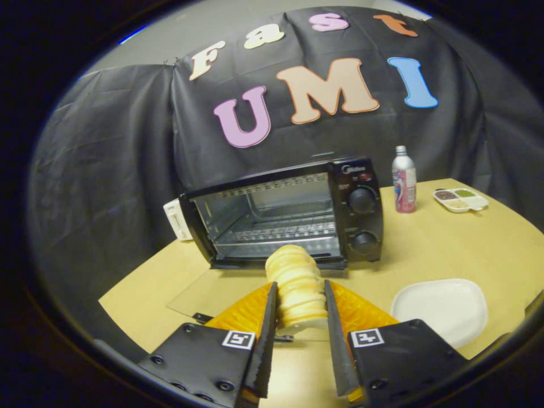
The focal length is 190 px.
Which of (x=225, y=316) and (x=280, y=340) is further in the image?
(x=280, y=340)

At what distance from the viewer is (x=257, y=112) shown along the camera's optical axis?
699 millimetres

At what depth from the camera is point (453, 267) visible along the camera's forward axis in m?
0.175

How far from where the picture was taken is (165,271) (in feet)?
1.415

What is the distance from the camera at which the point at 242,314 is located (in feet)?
0.290

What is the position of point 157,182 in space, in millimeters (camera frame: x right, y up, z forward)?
(-604, 134, 832)

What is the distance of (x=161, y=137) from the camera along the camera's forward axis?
83.3cm

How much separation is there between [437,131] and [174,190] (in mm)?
1279

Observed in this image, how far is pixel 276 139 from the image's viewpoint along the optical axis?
28.35 inches

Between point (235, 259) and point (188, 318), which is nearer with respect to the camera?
point (188, 318)

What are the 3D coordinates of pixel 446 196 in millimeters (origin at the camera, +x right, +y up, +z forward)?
(493, 34, 354)

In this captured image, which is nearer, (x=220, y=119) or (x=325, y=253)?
(x=325, y=253)

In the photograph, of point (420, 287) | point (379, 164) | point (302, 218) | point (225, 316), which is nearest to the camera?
point (225, 316)

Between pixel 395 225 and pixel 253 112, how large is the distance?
72.2 centimetres

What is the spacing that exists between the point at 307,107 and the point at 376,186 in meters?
0.567

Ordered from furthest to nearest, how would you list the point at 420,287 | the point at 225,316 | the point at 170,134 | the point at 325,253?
1. the point at 170,134
2. the point at 325,253
3. the point at 420,287
4. the point at 225,316

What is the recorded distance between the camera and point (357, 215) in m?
0.234

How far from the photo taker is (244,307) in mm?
98

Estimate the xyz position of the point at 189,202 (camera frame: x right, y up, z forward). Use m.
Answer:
(-0.157, 0.004, 0.327)

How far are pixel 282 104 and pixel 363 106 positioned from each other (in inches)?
12.38

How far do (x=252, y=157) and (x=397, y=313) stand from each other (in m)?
0.794

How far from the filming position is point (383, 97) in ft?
1.595

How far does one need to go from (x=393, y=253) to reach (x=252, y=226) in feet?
1.144
